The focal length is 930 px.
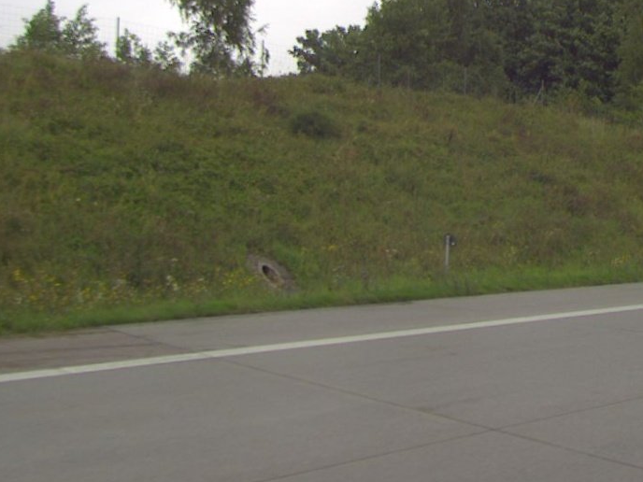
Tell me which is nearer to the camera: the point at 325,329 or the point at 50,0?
the point at 325,329

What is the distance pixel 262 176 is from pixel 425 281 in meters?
6.48

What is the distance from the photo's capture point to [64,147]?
19.3 metres

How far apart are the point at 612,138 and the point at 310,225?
725 inches

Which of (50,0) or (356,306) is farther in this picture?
(50,0)

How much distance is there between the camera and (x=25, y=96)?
2105cm

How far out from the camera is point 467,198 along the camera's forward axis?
967 inches

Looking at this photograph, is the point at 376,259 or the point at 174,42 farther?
the point at 174,42

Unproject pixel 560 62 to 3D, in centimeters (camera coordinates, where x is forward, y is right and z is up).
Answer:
(6871, 1821, 1307)

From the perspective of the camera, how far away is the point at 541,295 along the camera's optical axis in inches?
580

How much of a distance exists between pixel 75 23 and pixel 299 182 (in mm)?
15147

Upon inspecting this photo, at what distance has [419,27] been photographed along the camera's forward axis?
3382 cm

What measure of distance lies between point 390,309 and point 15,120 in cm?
1086

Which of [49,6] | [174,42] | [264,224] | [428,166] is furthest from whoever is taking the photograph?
[174,42]

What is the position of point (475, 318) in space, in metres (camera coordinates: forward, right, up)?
(11.85, 1.99, -0.96)

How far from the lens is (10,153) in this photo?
18354 millimetres

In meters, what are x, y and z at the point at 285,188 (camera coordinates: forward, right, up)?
(20.99, -0.77, 1.16)

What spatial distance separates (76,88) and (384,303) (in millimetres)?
12132

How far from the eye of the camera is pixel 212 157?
21088mm

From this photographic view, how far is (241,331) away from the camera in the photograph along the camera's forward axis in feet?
35.8

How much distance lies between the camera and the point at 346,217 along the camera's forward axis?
20.7 m

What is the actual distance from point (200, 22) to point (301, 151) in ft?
42.1

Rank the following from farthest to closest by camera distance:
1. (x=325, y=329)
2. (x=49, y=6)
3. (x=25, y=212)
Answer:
(x=49, y=6) > (x=25, y=212) > (x=325, y=329)
